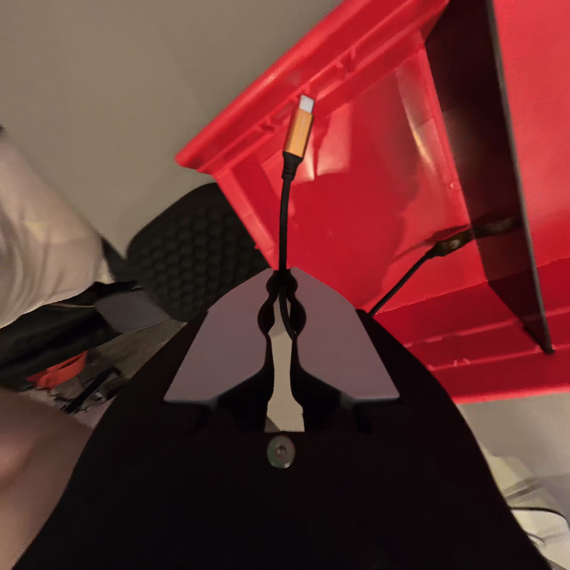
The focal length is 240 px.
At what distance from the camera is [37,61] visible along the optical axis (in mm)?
208

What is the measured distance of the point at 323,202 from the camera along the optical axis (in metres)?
0.211

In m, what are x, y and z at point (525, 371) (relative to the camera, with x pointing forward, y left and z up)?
(0.149, -0.150, -0.054)

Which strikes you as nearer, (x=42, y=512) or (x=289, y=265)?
(x=289, y=265)

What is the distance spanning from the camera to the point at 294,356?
77mm

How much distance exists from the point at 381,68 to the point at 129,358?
2110 millimetres

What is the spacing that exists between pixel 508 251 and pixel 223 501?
187 millimetres

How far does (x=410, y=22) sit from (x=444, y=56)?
0.029 metres

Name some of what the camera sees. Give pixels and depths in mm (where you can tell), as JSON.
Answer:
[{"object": "orange-sleeved connector", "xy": [299, 132], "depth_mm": 112}, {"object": "black usb-c cable", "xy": [283, 215]}]

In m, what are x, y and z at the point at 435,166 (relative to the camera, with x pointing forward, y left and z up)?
(0.180, -0.114, 0.089)

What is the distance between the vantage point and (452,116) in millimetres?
147

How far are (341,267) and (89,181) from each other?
0.284 metres

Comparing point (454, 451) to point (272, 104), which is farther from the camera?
point (272, 104)

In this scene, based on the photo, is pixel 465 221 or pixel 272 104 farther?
pixel 465 221

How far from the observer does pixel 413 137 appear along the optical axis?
17.4cm

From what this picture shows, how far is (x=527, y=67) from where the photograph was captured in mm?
145

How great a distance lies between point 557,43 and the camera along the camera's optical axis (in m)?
0.138

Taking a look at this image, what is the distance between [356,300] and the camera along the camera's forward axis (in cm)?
25.2
